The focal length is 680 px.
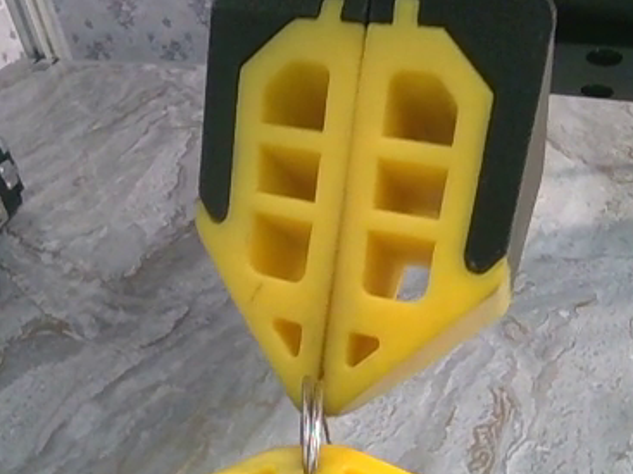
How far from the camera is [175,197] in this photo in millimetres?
521

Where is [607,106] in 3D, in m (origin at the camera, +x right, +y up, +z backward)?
(0.237, 0.107, -0.556)

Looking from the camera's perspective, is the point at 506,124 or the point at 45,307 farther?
the point at 45,307

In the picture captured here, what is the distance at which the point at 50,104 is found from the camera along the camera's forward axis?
693 mm

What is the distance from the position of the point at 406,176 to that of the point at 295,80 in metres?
0.023

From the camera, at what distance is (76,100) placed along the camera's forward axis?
0.693 metres

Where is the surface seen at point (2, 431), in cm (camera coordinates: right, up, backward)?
(-16.7, -10.4, -35.4)

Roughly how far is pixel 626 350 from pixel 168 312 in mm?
259

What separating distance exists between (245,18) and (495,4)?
0.038 m

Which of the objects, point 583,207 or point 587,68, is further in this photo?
point 583,207

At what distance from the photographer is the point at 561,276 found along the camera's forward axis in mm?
401

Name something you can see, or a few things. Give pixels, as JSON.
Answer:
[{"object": "keyring", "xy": [307, 428]}]

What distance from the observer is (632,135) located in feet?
1.697

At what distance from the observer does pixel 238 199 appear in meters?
0.108

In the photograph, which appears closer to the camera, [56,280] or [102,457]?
[102,457]

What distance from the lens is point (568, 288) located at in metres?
0.393

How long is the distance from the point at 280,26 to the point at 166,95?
23.61 inches

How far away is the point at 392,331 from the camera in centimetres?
10.2
